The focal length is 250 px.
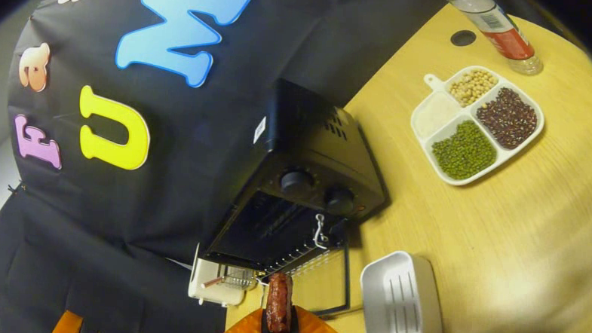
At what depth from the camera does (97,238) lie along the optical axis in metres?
0.779

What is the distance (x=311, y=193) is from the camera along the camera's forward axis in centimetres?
28.4

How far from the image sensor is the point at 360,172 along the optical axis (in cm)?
29.4

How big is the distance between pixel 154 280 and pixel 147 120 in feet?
2.559

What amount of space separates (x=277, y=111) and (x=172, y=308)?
1.106m

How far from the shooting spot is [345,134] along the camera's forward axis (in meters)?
0.355

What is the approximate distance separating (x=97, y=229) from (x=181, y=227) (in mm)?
440

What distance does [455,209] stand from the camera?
216 millimetres

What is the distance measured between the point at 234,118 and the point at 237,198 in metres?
0.354

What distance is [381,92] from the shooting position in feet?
1.418

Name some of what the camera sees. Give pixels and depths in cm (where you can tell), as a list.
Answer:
- table [530,248]
- white ribbed tray [398,313]: 19.6 cm
- red-labelled bottle [489,19]
- oven [304,173]: 25.6 cm
- reddish-brown sausage [278,305]: 10.1 cm
- lowered door [330,282]: 32.9 cm

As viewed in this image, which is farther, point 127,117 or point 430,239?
point 127,117

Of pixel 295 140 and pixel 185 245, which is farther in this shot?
pixel 185 245

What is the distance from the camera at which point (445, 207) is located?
230 millimetres

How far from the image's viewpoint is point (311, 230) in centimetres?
34.2

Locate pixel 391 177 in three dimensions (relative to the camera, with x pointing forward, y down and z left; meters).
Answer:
(0.331, 0.013, -0.137)

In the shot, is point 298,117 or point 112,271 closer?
point 298,117

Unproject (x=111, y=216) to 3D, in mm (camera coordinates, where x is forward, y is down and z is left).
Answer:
(771, 199, 761)
